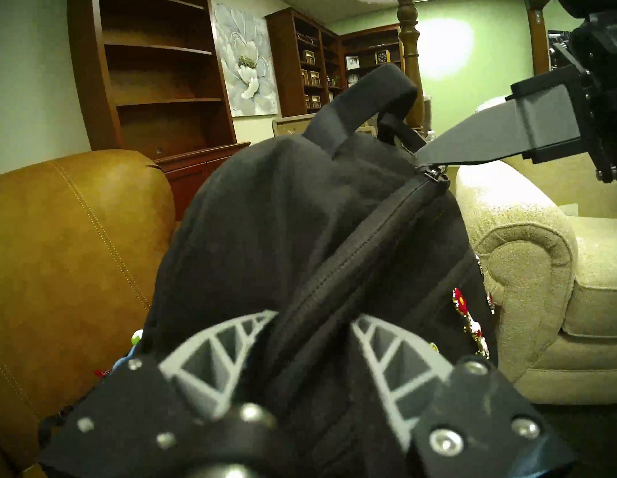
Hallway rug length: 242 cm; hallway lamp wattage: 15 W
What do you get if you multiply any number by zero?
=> Always zero
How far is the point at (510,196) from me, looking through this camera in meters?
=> Approx. 0.605 m.
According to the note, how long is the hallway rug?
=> 242 cm
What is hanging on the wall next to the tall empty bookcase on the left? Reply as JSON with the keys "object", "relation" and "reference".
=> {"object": "flower painting", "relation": "next to", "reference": "tall empty bookcase"}
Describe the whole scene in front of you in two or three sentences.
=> A black bag with a loop handle fills the middle of the view, with your gripper's grey fingers in front of it and another robot gripper reaching in from the right. Behind it are a tan chair on the left and a cream upholstered seat on the right. Dark wooden bookcases and a painting stand along the walls in the background.
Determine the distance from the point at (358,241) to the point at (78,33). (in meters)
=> Approx. 1.883 m.
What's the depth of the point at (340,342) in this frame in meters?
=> Approx. 0.109 m.
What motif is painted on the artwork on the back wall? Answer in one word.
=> Flower
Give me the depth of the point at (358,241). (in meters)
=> Approx. 0.116 m.
